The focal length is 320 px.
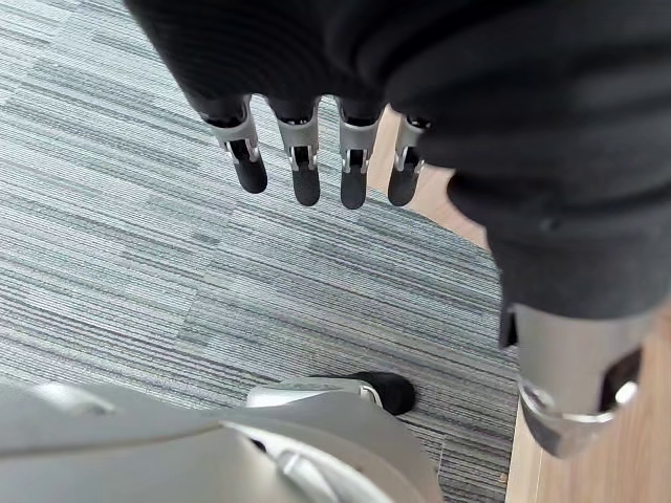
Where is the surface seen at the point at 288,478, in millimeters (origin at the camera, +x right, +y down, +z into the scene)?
(-14, 52, 76)

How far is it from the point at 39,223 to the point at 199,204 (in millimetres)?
260

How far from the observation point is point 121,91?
0.62m

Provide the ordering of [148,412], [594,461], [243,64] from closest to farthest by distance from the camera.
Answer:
[243,64]
[148,412]
[594,461]

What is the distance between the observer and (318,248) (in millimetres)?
590

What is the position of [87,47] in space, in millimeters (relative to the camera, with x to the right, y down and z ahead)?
(-520, -429, 633)

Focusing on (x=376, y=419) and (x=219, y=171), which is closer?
(x=376, y=419)

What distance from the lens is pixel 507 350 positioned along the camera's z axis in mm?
585

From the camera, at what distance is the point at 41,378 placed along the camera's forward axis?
1.564 feet

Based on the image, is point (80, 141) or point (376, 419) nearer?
point (376, 419)

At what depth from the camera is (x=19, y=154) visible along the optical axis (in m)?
0.56

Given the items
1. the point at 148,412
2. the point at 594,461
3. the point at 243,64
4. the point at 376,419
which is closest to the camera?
the point at 243,64

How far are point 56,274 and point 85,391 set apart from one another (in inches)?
22.85

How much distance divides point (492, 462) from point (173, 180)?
746mm

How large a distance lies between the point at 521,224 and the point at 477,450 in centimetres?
61.5

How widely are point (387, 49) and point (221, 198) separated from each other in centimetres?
60.2

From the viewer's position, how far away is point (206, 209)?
58.1 cm

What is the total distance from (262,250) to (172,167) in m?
0.23

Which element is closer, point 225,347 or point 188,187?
point 225,347

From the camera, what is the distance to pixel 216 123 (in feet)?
0.32

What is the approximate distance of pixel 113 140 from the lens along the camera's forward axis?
0.59 meters

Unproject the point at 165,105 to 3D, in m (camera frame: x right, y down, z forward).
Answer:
(-0.353, -0.304, 0.622)

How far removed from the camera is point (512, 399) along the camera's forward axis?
56.4cm
